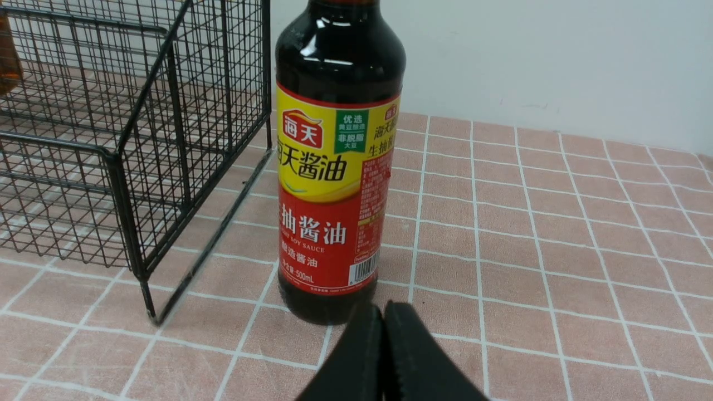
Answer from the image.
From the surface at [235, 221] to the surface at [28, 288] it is 14.5 centimeters.
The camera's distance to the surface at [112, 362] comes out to 29.2 centimeters.
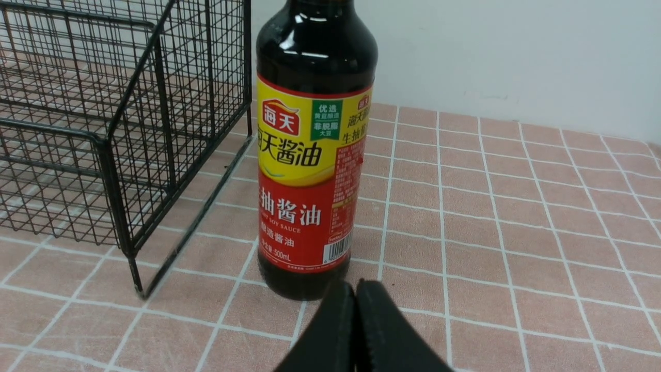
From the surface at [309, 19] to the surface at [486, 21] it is 38.4 centimeters.
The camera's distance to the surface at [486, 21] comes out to 53.4 centimeters.
